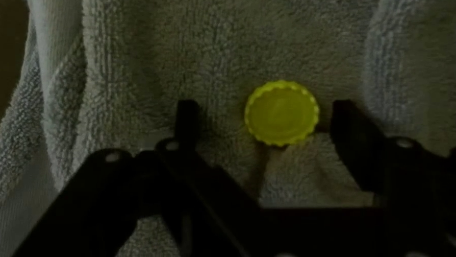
the yellow disc, width
Use mm. Tell me briefly.
30 millimetres, roughly.

Report the point-to-point distance between the yellow disc at pixel (282, 109) and the grey towel at pixel (361, 7). Use mm. Tell me briefly.
Around 50 millimetres, point to point.

